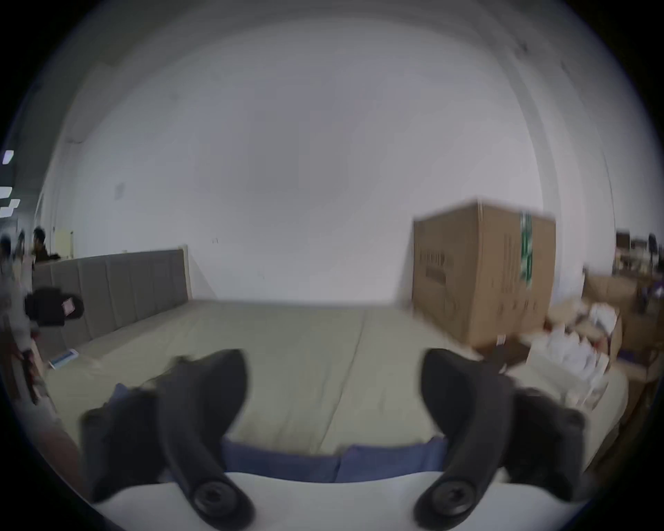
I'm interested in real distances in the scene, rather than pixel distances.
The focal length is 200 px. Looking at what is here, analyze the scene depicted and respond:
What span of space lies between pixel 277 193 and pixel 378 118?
2.801 ft

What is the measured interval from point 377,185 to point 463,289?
776mm

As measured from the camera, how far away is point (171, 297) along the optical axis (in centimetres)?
93.9

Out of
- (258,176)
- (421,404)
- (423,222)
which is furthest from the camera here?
(258,176)

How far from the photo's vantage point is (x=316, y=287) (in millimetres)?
1161

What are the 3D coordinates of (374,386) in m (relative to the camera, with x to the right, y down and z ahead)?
(0.114, 0.322, 0.453)

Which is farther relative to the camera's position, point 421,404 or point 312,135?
point 312,135

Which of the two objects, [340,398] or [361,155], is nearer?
[340,398]

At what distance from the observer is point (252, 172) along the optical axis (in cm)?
114.0

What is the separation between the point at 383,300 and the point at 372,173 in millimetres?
774

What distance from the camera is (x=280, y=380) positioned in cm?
47.6

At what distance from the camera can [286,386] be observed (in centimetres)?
45.0

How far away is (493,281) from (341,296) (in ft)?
2.67

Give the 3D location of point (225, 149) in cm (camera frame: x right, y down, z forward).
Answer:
(-78.3, -85.7, 114.0)

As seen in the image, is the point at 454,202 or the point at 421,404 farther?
the point at 454,202

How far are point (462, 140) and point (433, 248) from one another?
93.4cm

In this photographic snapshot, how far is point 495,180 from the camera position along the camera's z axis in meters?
1.02

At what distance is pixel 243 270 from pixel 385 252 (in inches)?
35.29

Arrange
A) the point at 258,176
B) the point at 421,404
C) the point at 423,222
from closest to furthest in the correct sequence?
the point at 421,404, the point at 423,222, the point at 258,176

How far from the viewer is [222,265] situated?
119.7cm

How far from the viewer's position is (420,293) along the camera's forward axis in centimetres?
105.8

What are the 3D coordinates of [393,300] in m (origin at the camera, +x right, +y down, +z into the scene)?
(0.372, 0.212, 1.134)

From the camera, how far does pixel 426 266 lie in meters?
0.98
